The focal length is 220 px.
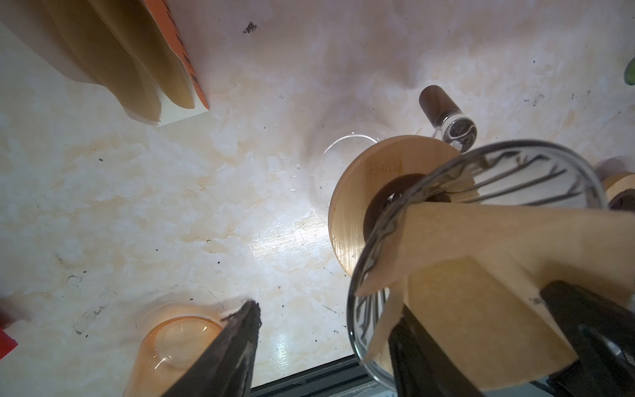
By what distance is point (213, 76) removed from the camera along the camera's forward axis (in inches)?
8.08

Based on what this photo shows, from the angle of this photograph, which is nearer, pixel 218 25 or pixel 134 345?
pixel 218 25

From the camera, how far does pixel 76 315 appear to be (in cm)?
24.8

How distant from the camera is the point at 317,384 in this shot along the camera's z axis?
34.2 cm

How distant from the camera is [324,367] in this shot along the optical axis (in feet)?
1.11

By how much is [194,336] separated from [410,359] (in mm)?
305

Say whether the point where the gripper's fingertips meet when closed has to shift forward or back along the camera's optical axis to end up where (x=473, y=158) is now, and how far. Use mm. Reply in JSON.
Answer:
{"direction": "back", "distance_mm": 24}

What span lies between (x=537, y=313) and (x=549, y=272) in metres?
0.02

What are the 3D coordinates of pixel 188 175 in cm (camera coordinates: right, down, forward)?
(-13.6, -1.3, 22.6)

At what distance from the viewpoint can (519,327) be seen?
0.335 ft

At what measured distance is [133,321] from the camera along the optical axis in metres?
0.26

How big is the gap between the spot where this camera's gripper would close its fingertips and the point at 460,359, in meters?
0.07

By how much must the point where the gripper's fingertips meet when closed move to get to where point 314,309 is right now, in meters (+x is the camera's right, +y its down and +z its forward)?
(-0.009, 0.102, 0.207)

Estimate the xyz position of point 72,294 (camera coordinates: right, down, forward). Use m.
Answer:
(-0.270, 0.107, 0.240)

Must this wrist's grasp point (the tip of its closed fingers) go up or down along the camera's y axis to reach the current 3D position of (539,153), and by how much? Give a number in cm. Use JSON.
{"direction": "up", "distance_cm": 6.2}

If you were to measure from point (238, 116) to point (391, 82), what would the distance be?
16.0cm

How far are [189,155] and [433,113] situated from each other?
0.23 metres

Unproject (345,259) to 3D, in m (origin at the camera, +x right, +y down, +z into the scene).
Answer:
(0.015, 0.042, 0.141)

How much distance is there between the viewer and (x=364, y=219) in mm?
134

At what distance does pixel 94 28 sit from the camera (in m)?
0.12

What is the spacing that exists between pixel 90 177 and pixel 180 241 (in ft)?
0.32

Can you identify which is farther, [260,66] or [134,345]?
[134,345]

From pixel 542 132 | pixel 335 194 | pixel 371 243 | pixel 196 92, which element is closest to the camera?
pixel 371 243

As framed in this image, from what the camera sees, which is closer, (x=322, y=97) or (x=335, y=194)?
(x=335, y=194)

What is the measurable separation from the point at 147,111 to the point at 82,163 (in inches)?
3.67

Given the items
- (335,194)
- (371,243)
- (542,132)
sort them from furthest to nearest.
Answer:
(542,132) > (335,194) > (371,243)

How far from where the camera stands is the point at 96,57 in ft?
0.43
